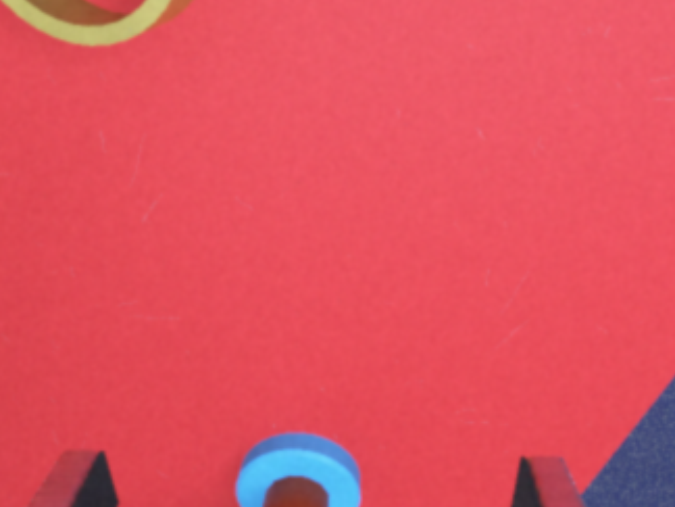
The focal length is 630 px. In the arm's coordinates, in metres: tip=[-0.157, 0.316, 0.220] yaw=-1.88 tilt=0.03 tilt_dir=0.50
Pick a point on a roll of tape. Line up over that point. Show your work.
Roll of tape: at (53, 1)
Where the gripper would land: (357, 137)
Error right in the picture ≈ -0.137 m
Error up in the picture ≈ 0.068 m
Picture right, in the arm's axes = (cos(yaw), sin(yaw)) = (cos(-1.88), sin(-1.88)) = (-0.304, -0.953)
Picture up, in the arm's axes = (-sin(yaw), cos(yaw)) = (0.953, -0.304)
Move = error right × picture right + error up × picture up = -0.137 × (-0.304, -0.953) + 0.068 × (0.953, -0.304) = (0.106, 0.110) m
Target = tip + move = (-0.157, 0.316) + (0.106, 0.110) = (-0.051, 0.426) m
Distance to move = √(0.106² + 0.110²) = 0.153 m
Lined up before the move (within 0.02 m)? 0.153 ≥ 0.02, so no
